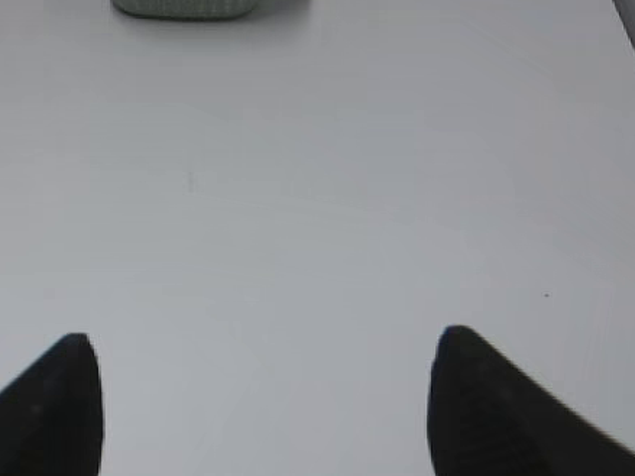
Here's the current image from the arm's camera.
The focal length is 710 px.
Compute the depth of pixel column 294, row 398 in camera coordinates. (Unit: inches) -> 14.1
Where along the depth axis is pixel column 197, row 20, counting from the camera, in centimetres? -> 54.1
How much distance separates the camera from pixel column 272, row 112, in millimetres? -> 485
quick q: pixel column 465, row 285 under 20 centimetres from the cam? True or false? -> False.
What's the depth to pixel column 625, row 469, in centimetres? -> 8.0
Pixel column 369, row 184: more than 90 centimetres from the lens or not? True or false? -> False.
